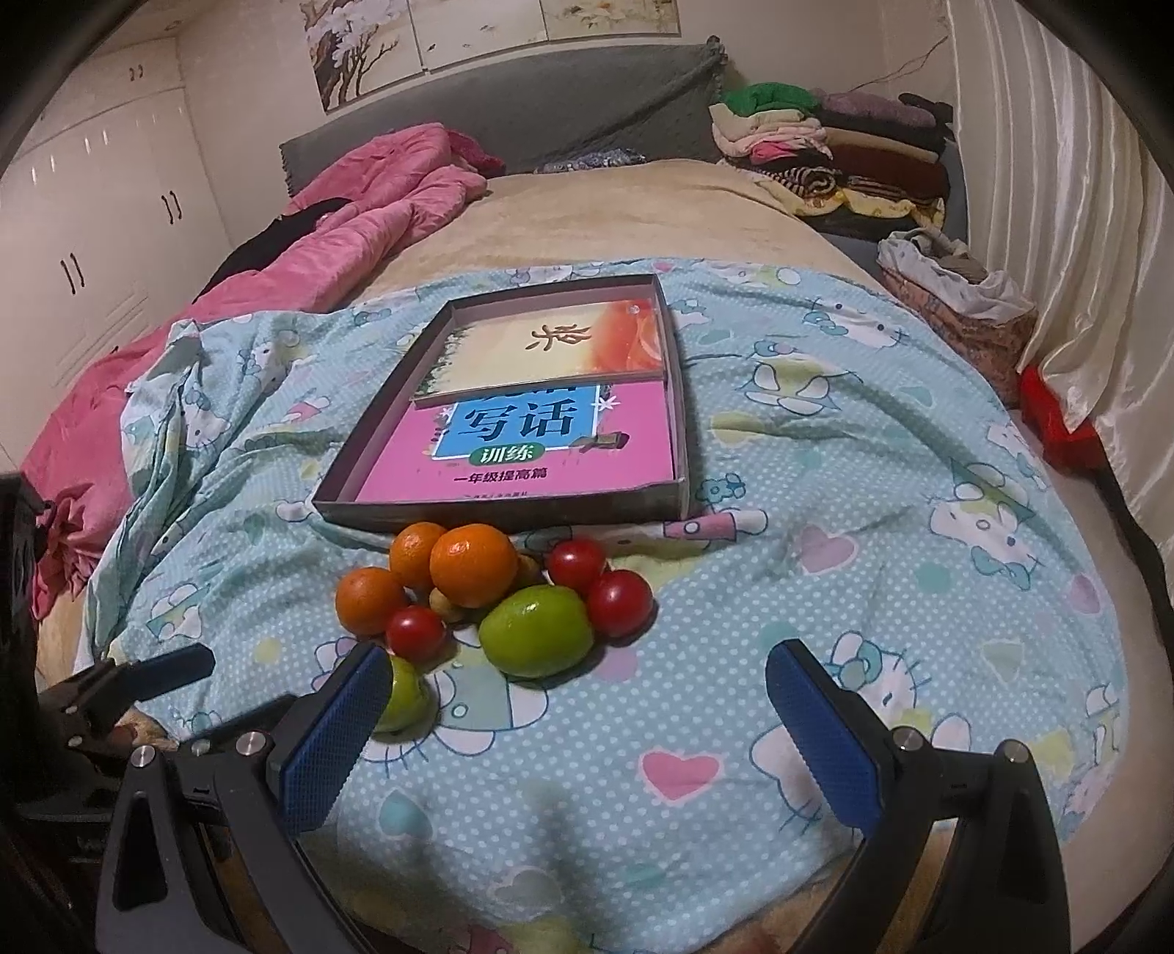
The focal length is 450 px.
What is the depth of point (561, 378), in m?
0.326
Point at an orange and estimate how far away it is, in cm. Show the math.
Pixel: (475, 561)
Endpoints: (430, 566), (517, 566)
Apparent size = 517 - 430 = 87 px
True size ~ 4.1 cm
Depth = focal length * true size / apparent size = 450 * 4.1 / 87 = 21.2 cm
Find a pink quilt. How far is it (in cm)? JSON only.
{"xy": [409, 180], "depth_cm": 114.7}
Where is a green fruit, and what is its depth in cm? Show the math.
Pixel: (536, 634)
Endpoints: (522, 589), (547, 676)
Apparent size = sqrt((547 - 522)**2 + (676 - 589)**2) = 91 px
True size ~ 4.1 cm
Depth = focal length * true size / apparent size = 450 * 4.1 / 91 = 20.3 cm
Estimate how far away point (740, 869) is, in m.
0.131
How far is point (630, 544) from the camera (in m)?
0.227
